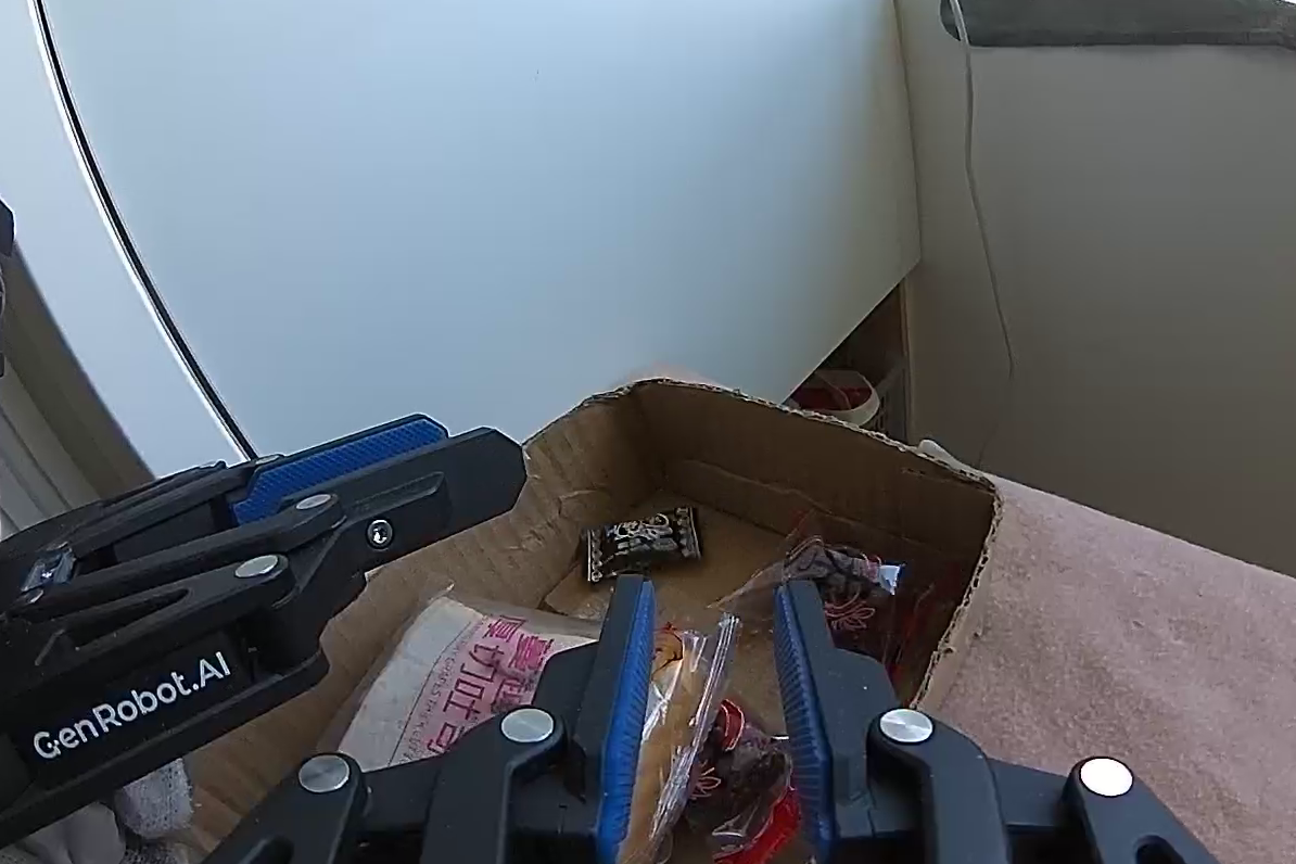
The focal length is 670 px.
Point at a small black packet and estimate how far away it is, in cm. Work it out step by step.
Position in the image: (645, 543)
Opposite edges: (583, 556), (698, 531)
Span in the image = √((698 - 583)² + (556 - 531)²) = 118 px
Physical span ≈ 4.9 cm
Distance from the camera = focal length × physical span / span in the image = 670 × 4.9 / 118 = 27.8 cm
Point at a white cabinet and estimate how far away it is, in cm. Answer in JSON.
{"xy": [433, 92], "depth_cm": 25.9}
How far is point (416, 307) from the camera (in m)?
0.29
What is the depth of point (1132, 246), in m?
0.50
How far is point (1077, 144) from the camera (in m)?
0.48
